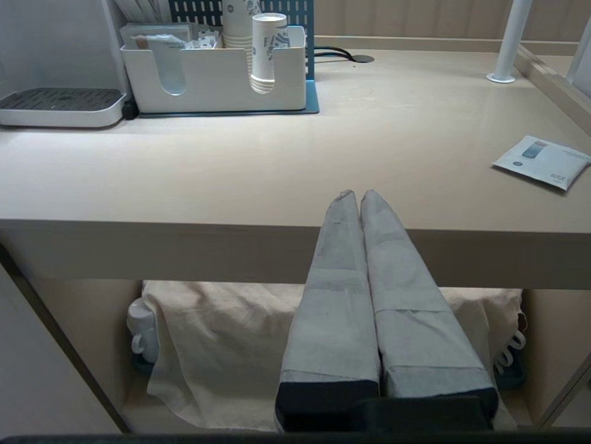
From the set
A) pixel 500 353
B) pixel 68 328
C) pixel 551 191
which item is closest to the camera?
pixel 551 191

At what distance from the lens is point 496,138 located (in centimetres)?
60.0

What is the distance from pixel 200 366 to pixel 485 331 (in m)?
0.551

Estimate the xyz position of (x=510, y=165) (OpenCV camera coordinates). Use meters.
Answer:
(0.292, -0.077, 0.527)

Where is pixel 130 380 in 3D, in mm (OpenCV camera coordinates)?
(-333, 319, 827)

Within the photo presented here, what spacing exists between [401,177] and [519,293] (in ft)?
1.331

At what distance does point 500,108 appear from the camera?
0.688 m

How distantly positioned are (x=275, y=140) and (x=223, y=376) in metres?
0.487

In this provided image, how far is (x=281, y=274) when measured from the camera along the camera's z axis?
496mm

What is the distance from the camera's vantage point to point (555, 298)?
0.675 m

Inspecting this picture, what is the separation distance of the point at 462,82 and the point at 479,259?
0.480 m

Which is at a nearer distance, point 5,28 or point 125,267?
point 125,267

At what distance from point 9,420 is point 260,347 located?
50.5 cm

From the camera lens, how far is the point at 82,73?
2.274ft

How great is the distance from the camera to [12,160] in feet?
1.920

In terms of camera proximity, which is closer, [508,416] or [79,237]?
[79,237]

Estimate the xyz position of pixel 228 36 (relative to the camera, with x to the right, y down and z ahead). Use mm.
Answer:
(-110, -304, 668)

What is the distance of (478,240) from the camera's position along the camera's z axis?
17.30 inches

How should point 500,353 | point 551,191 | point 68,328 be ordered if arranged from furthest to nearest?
point 500,353
point 68,328
point 551,191

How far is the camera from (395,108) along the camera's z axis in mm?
692

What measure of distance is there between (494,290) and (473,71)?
46.7cm

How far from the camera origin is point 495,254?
45.1cm

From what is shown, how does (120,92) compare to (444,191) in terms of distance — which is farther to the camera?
(120,92)
